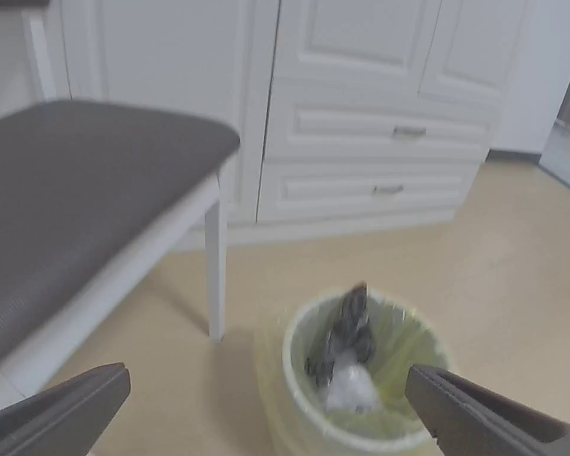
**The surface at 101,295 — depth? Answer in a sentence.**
Along the camera's viewing axis, the surface at 101,295 is 0.208 m out.

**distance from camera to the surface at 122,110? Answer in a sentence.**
Relative to the camera, the surface at 122,110 sits at a depth of 0.370 m.

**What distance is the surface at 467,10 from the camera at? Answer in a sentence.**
The surface at 467,10 is at a depth of 0.615 m.

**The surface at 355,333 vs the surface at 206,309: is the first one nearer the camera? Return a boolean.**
true

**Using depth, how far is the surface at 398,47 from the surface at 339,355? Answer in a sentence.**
A straight line from the surface at 398,47 to the surface at 339,355 would be 0.661 m long.

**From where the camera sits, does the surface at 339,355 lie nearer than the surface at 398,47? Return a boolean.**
true

